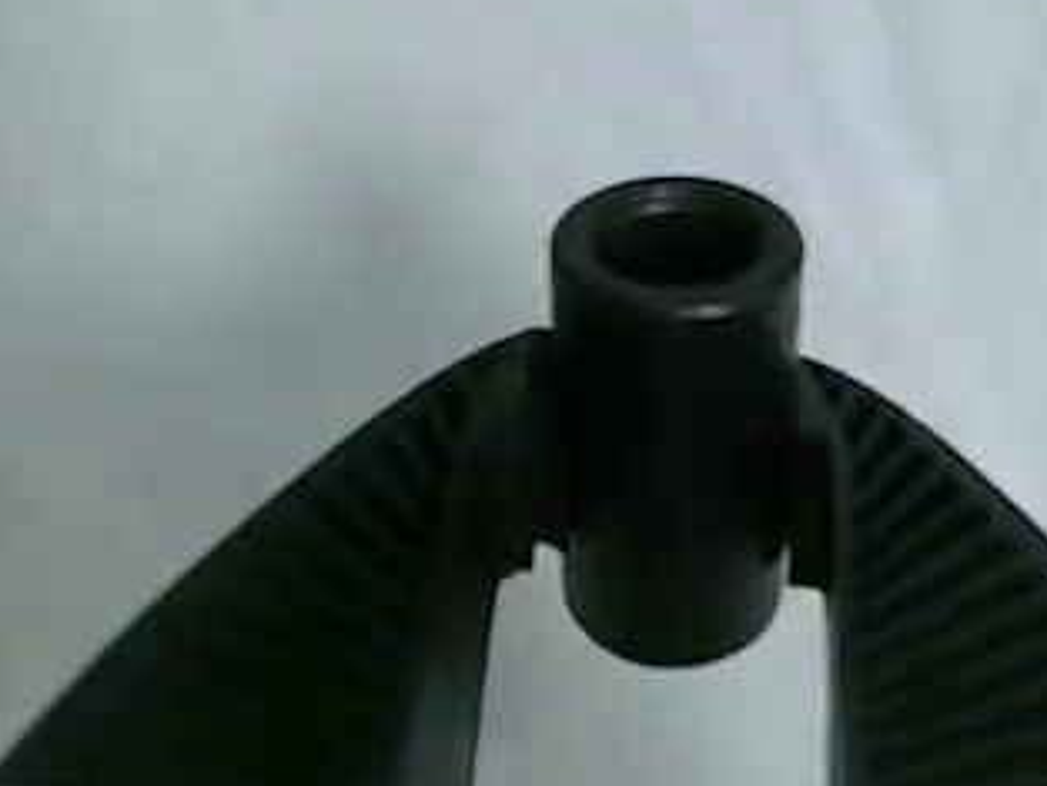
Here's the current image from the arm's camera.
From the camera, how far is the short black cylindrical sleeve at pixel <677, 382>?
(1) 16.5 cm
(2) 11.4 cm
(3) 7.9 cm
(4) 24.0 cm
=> 2
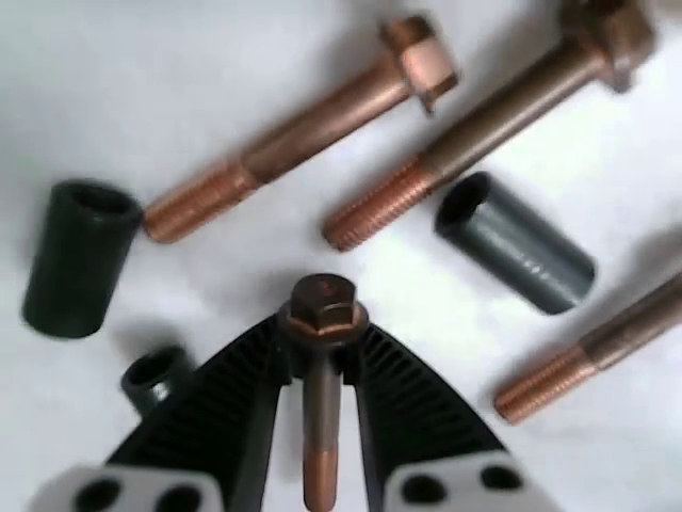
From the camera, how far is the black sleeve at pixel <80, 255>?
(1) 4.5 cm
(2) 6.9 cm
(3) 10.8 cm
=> 3
